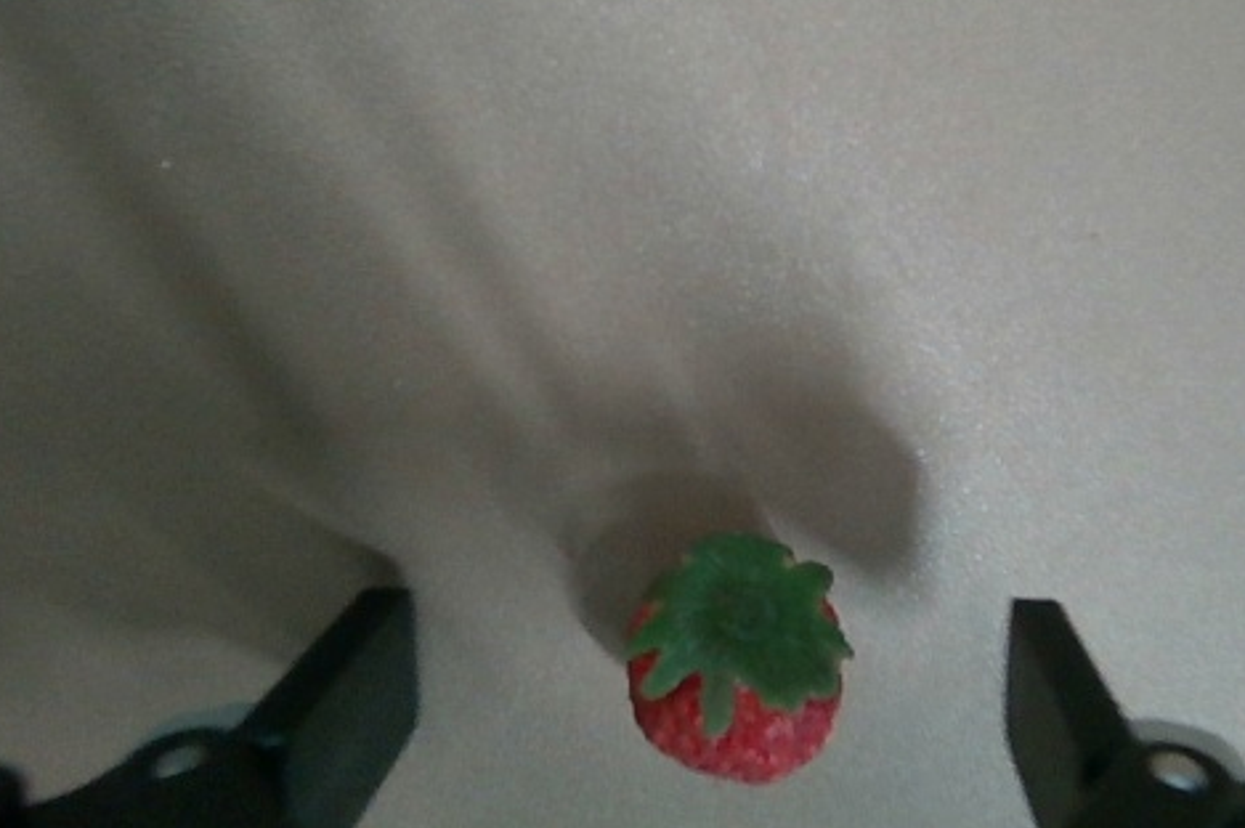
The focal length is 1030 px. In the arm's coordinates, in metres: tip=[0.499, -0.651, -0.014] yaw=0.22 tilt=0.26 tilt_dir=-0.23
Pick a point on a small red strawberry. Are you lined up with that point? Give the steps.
Small red strawberry: at (736, 648)
Where the gripper would land: (713, 657)
Gap right in the picture ≈ -0.001 m
Gap up in the picture ≈ 0.019 m
Picture right, in the arm's axes = (cos(yaw), sin(yaw)) = (cos(0.22), sin(0.22)) = (0.976, 0.218)
Picture up, in the arm's axes = (-sin(yaw), cos(yaw)) = (-0.218, 0.976)
Move = gap right · picture right + gap up · picture up = -0.001 · (0.976, 0.218) + 0.019 · (-0.218, 0.976) = (-0.005, 0.018) m
Goal = tip + move = (0.499, -0.651) + (-0.005, 0.018) = (0.494, -0.633) m
Distance to move = √((-0.005)² + 0.018²) = 0.019 m
Lined up (within 0.02 m)? 0.019 < 0.02, so yes
